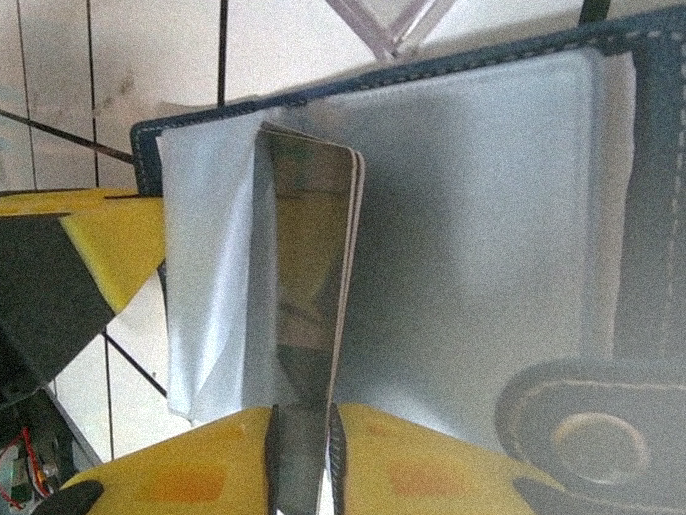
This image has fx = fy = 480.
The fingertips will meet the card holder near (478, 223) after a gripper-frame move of 3 centimetres right, 3 centimetres up and 2 centimetres forward.
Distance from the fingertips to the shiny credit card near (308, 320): 2 centimetres.
